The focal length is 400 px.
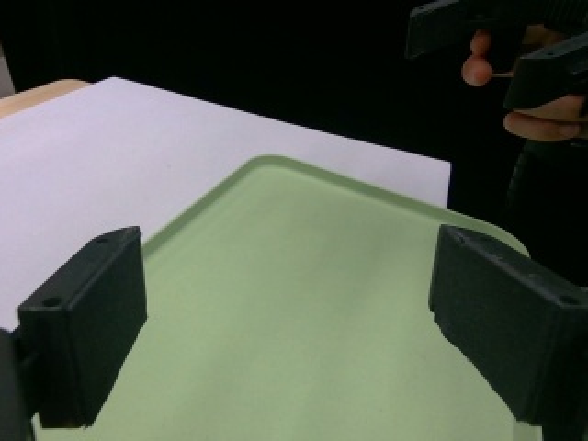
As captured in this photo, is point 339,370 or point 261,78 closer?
point 339,370

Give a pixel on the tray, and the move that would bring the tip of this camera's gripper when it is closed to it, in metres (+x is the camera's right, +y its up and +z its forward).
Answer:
[300,304], offset (0.005, -0.053, 0.175)

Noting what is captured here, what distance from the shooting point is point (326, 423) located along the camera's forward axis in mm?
221

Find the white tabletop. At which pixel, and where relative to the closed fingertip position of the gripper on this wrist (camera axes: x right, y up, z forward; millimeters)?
(33, 173), offset (-255, 54, 256)

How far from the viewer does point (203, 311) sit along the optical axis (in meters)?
0.268

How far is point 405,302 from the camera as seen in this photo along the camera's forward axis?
30.7cm

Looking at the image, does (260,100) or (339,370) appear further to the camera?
(260,100)

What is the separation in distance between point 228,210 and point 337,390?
0.617 feet

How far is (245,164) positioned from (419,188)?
0.637 ft

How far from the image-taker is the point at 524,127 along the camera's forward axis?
0.279 metres

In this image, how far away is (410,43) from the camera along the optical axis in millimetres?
233

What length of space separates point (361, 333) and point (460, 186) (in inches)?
26.95

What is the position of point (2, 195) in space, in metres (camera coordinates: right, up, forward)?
(-0.264, 0.023, 0.337)

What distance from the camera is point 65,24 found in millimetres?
1026

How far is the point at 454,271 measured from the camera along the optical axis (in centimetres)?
8.2

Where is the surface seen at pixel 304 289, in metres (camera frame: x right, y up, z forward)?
(0.007, -0.052, 0.301)

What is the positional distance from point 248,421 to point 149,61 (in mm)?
1011

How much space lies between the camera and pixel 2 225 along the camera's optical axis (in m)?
0.306

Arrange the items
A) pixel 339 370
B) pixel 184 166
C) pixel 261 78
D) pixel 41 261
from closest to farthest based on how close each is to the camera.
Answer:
pixel 339 370 → pixel 41 261 → pixel 184 166 → pixel 261 78
